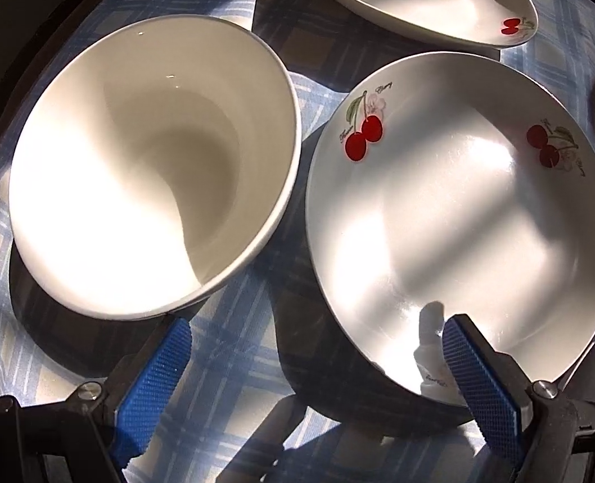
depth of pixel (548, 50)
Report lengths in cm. 19.5 cm
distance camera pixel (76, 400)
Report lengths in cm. 6.6 cm
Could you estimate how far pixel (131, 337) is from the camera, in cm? 16.3 cm
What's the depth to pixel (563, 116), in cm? 15.7 cm
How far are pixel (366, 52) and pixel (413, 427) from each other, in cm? 21.9 cm
